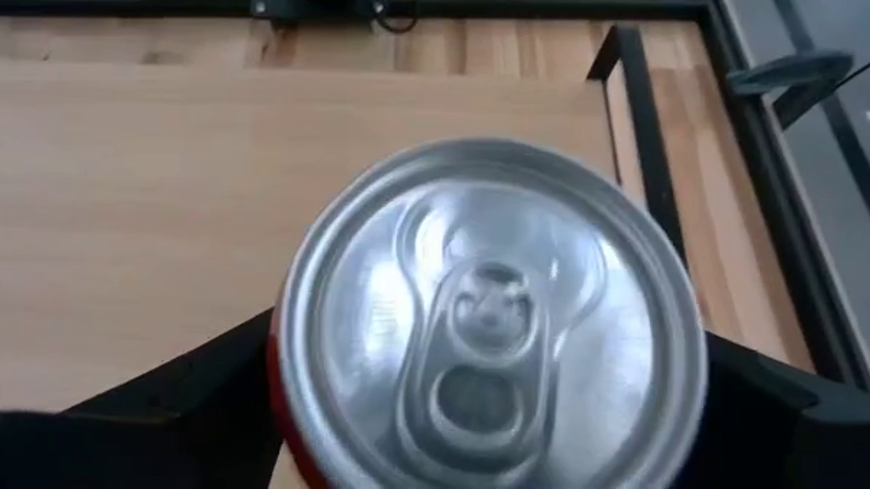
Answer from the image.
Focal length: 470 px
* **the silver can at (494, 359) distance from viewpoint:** 2.6 inches
